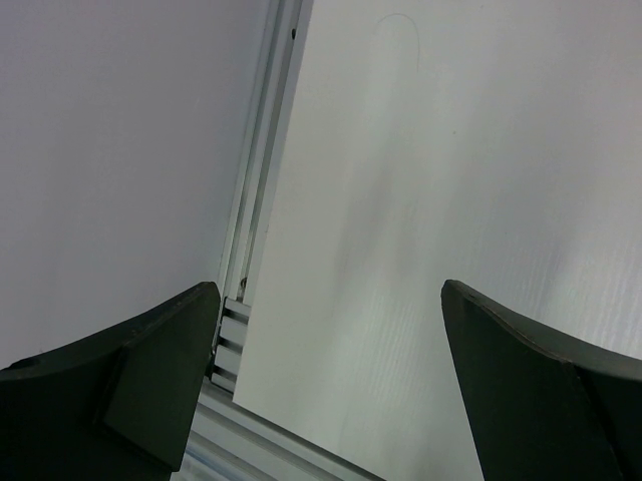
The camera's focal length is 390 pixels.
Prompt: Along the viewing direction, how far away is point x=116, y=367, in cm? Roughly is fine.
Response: Maybe 8 cm.

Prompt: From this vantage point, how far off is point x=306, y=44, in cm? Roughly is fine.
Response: The camera is 32 cm from point x=306, y=44.

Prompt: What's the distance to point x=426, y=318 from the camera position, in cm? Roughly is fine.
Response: Somewhere near 28 cm.

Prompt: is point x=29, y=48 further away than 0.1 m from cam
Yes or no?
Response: Yes.

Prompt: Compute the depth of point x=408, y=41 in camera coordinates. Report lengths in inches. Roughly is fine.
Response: 11 in from the camera.

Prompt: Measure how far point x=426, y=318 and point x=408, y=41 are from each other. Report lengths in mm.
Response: Straight line: 203 mm.

